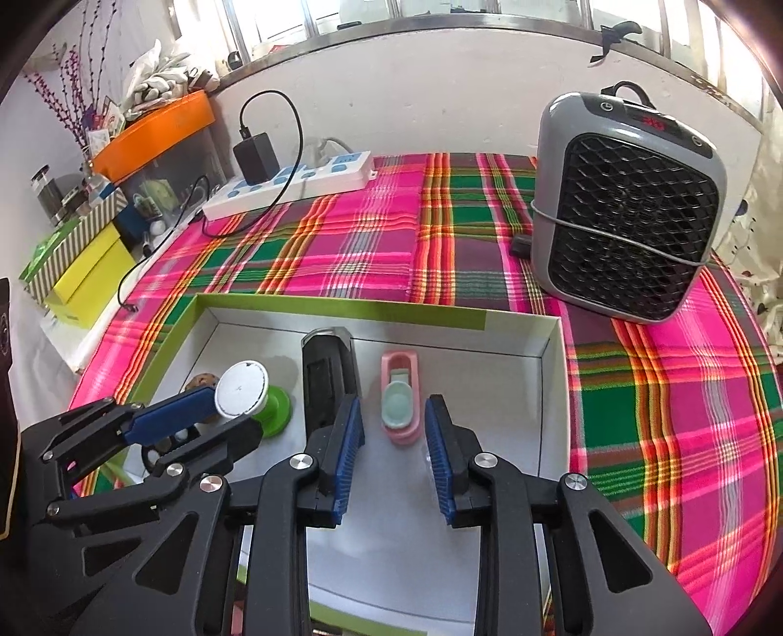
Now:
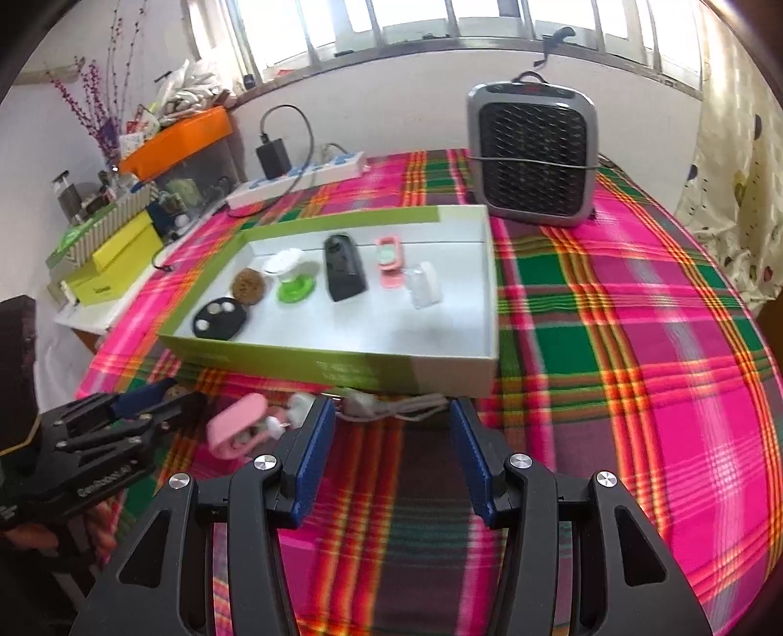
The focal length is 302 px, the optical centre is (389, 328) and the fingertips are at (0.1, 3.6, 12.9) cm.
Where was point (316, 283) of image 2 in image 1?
[294, 404]
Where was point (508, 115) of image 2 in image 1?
[614, 162]
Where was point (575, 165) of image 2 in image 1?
[688, 260]
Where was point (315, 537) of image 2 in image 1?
out of view
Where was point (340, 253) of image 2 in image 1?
[326, 374]
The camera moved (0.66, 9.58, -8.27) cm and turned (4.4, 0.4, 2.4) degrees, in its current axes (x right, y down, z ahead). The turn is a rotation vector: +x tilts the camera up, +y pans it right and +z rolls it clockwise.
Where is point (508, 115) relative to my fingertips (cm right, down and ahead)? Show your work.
Same point in image 1: (614, 162)
Lens distortion: too large to triangulate
Depth by eye ≈ 18.2 cm
Right of the camera ≈ 9.5 cm
Down from the camera ≈ -16.9 cm
From the fingertips = (right, down, depth) − fingertips = (9.5, -16.9, 18.2) − (0.1, 3.6, 12.9) = (9.4, -20.5, 5.3) cm
Between the fingers? no
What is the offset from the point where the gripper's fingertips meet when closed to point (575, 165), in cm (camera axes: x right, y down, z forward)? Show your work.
Same point in image 1: (688, 260)
Lens distortion: too large to triangulate
Depth by eye ≈ 18.3 cm
Right of the camera ≈ 15.0 cm
Down from the camera ≈ -13.1 cm
From the fingertips = (right, down, depth) − fingertips = (15.0, -13.1, 18.3) − (0.1, 3.6, 12.9) = (14.9, -16.7, 5.4) cm
Between the fingers? no
